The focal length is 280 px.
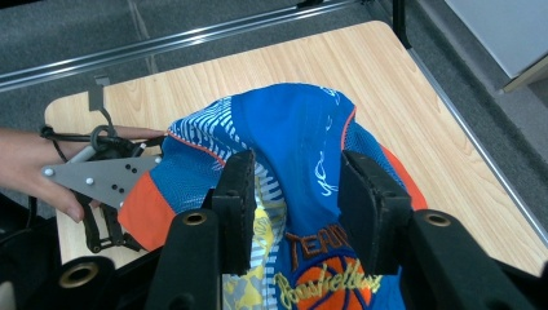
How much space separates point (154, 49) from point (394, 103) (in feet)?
3.639

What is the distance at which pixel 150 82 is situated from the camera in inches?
17.54

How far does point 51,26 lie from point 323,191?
1.591 meters

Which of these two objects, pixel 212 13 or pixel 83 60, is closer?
pixel 83 60

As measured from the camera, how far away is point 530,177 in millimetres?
1115

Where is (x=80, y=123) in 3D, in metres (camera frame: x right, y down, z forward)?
(-0.283, -0.046, 0.410)

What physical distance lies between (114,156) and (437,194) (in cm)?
41.8

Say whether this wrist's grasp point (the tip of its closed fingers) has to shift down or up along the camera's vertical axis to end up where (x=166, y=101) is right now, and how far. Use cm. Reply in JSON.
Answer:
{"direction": "up", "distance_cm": 8.9}

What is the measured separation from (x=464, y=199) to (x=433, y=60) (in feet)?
3.776

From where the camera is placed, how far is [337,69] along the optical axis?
48.4 centimetres

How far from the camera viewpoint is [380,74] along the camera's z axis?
48.7 cm

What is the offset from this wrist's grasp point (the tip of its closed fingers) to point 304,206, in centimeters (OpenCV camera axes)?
(0.4, 1.5, 0.6)

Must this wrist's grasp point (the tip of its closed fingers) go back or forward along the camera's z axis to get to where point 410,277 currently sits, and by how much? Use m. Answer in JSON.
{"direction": "back", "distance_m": 0.048}

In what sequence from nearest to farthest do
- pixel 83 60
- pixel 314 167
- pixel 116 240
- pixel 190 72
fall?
pixel 314 167
pixel 116 240
pixel 190 72
pixel 83 60

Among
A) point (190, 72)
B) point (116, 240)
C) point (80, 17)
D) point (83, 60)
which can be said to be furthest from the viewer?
point (80, 17)

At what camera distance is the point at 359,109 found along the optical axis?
1.488 feet

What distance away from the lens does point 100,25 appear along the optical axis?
1250mm

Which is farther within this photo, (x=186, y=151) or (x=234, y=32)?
(x=234, y=32)

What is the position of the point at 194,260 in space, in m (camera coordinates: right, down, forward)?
(-0.016, 0.021, 0.055)

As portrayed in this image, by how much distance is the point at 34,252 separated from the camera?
413 millimetres

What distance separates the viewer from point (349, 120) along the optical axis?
18.2 cm

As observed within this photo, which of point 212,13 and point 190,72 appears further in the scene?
point 212,13

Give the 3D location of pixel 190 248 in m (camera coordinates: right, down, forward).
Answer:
(-0.017, 0.020, 0.058)

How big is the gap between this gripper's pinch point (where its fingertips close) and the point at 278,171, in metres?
0.013

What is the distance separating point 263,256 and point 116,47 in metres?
1.369

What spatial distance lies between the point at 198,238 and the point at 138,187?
144 millimetres

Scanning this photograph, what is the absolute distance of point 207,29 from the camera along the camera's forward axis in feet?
4.166
